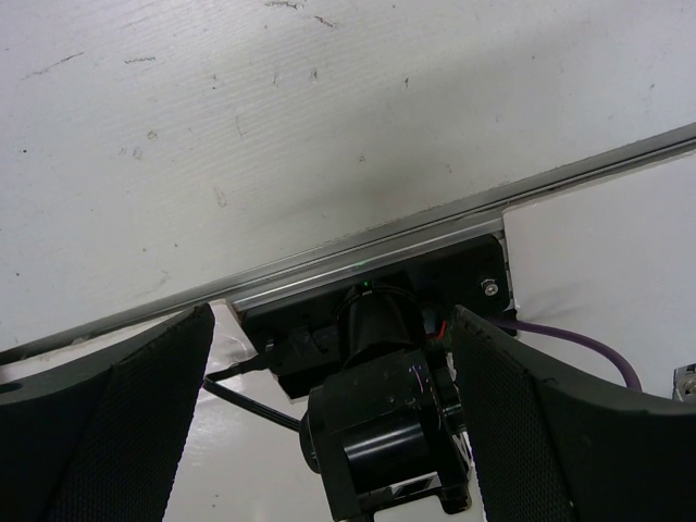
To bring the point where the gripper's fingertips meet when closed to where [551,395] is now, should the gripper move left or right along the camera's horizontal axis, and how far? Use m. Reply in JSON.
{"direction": "right", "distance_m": 0.043}

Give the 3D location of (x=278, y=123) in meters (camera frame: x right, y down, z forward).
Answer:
(-0.040, -0.084, 0.247)

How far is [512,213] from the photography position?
28.9 cm

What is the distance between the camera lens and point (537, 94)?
24.8 cm

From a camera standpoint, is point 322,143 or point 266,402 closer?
point 322,143

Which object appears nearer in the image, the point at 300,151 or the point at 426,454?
the point at 426,454

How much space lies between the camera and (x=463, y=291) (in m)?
0.323

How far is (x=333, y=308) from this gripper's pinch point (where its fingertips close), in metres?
0.172

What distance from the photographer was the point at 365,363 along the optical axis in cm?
22.6

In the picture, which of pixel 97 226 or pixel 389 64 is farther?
pixel 97 226

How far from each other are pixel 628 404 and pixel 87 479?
9.6 cm

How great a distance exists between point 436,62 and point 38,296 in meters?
0.311

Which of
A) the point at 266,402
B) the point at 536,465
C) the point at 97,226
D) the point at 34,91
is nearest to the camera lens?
the point at 536,465

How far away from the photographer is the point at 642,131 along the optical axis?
0.267 meters

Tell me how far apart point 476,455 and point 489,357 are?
31 mm

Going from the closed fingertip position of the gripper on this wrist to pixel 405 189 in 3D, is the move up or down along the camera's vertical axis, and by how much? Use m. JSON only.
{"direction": "up", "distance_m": 0.067}

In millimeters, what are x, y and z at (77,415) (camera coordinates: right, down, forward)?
(-49, 27, 76)

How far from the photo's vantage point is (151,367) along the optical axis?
10.3 cm

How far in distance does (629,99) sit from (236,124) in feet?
0.771

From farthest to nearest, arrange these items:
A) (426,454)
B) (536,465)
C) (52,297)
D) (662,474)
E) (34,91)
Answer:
(52,297), (34,91), (426,454), (536,465), (662,474)

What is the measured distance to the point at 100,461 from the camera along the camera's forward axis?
8.3 cm

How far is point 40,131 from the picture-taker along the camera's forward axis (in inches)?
9.39

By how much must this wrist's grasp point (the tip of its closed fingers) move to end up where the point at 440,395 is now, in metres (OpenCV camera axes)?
(0.051, 0.045, 0.055)

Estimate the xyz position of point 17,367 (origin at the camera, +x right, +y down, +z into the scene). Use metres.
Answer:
(-0.265, 0.080, 0.338)

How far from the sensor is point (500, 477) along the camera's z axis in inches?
3.95

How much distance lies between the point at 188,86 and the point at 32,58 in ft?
0.255

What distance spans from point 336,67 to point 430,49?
52mm
